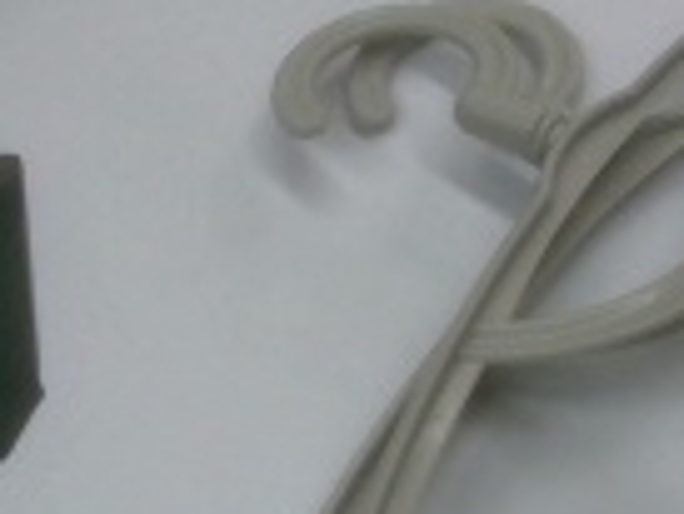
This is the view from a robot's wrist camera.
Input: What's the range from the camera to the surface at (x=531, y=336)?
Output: 23.2 centimetres
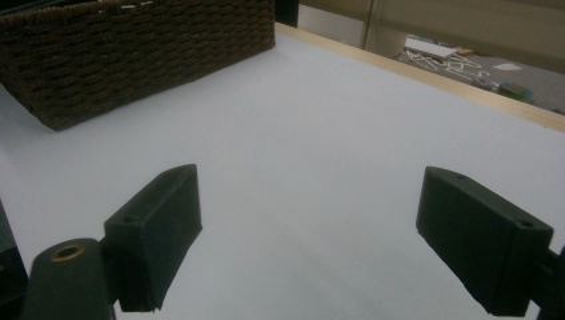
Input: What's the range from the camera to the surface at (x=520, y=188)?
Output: 27.8 centimetres
